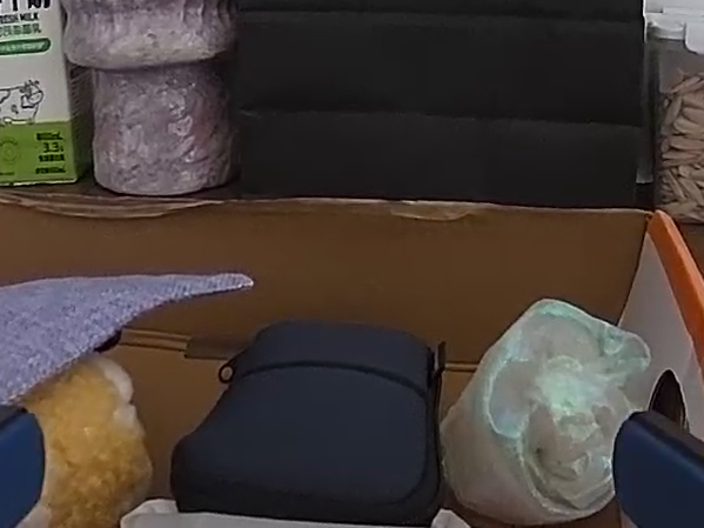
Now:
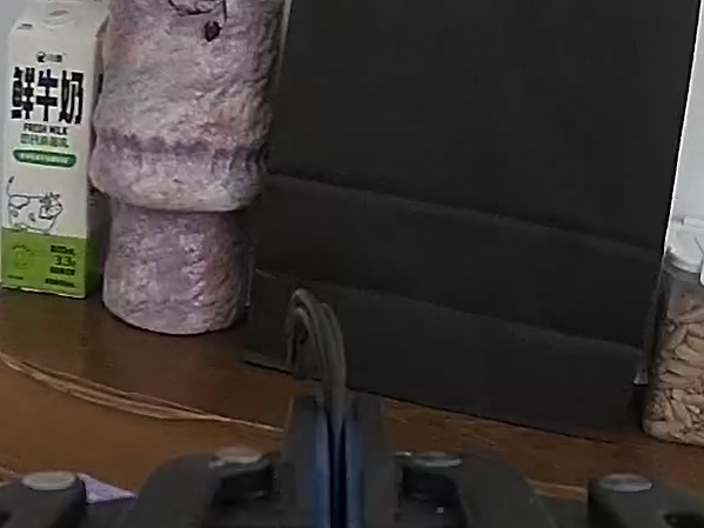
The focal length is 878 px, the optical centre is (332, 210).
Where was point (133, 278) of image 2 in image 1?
[122, 145]
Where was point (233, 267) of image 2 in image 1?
[220, 120]
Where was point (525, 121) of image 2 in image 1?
out of view
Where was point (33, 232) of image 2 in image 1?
[17, 123]
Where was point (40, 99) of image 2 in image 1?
out of view
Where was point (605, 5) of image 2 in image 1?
out of view
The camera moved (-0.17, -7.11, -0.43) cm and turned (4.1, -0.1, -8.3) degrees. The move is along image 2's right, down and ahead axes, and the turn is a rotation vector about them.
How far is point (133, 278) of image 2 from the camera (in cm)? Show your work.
Match in image 1: (122, 145)
Lens distortion: small
Without the rotation = (122, 145) rotated by (-4.1, 0.1, 8.3) degrees = (131, 178)
Shift in y = 178 − 278 = -100 px
Pixels from centre = 178 − 210 = -32 px
Depth = (focal length × move down − pixels from centre × move ahead) ÷ shift = (878 × (-7.11) − (-32) × (-0.43)) ÷ (-100) = (-6242.58 − 13.76) ÷ (-100) = -6256.34 ÷ (-100) = 62.6 cm
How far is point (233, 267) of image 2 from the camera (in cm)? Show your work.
Match in image 1: (220, 120)
Lens distortion: small
Without the rotation = (220, 120) rotated by (-4.1, 0.1, 8.3) degrees = (232, 168)
Shift in y = 168 − 267 = -99 px
Pixels from centre = 168 − 210 = -42 px
Depth = (focal length × move down − pixels from centre × move ahead) ÷ shift = (878 × (-7.11) − (-42) × (-0.43)) ÷ (-99) = (-6242.58 − 18.06) ÷ (-99) = -6260.64 ÷ (-99) = 63.2 cm
